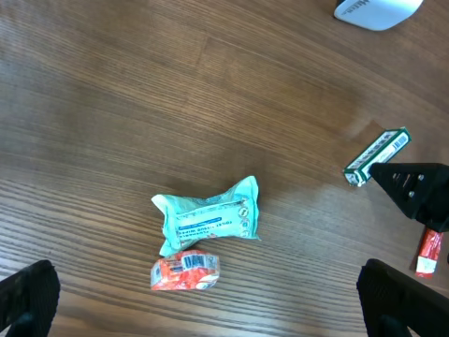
Question: At what distance from the camera does the orange packet near (187, 271) appear in millimeters? No need to be exact.
Answer: 330 mm

Question: distance gripper fingertips→the teal packet near (221, 215) in millimeters? No need to be exact.
Answer: 242 mm

Question: left/right distance from the fingertips to the orange packet near (187, 271)
(in millimeters) No need to be exact.
Answer: 25 mm left

